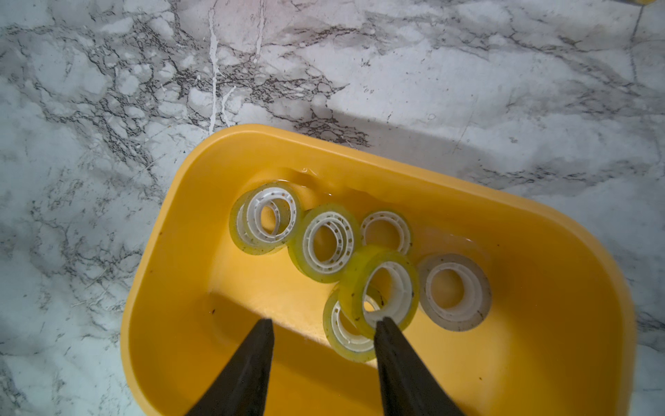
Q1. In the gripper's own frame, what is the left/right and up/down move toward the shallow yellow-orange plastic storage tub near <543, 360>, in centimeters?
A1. 12.5 centimeters right, 4.7 centimeters down

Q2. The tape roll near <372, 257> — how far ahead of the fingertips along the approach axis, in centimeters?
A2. 5.4 centimeters

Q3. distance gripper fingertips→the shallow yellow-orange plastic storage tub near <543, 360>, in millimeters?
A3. 135 millimeters

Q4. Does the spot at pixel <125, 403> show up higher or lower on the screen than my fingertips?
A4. lower

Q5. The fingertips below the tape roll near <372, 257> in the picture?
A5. yes

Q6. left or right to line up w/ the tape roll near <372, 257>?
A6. right

